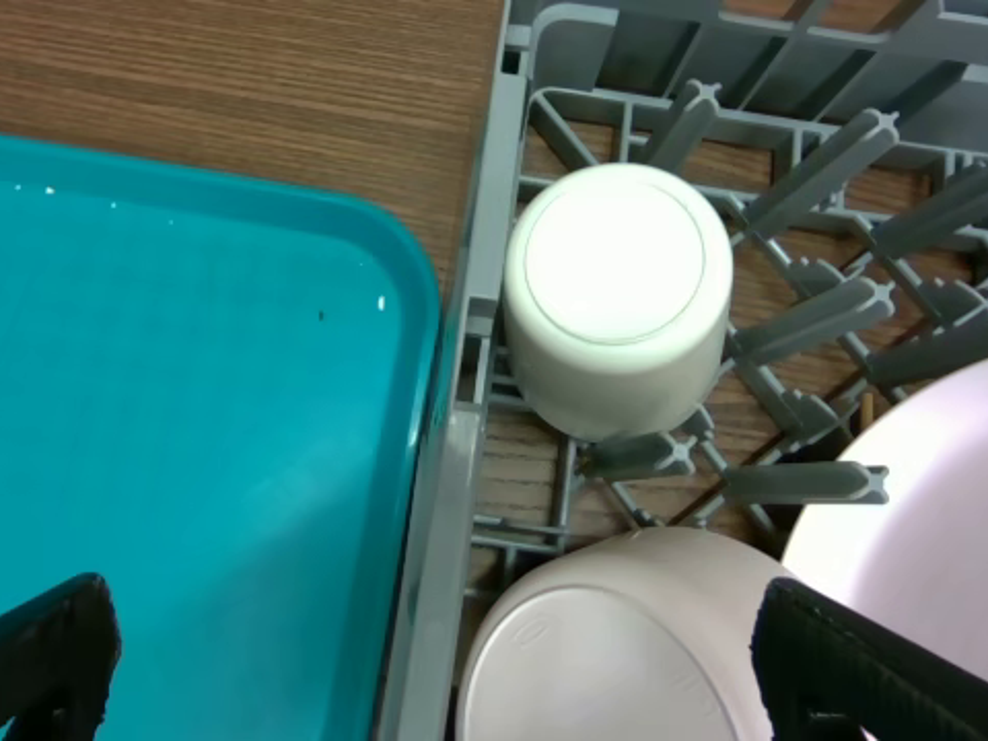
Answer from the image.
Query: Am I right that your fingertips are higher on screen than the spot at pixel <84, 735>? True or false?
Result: true
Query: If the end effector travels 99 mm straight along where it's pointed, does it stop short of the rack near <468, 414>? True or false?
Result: false
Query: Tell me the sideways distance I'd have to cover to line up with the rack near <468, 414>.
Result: right by 8 mm
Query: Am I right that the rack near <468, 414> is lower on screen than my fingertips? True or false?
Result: false
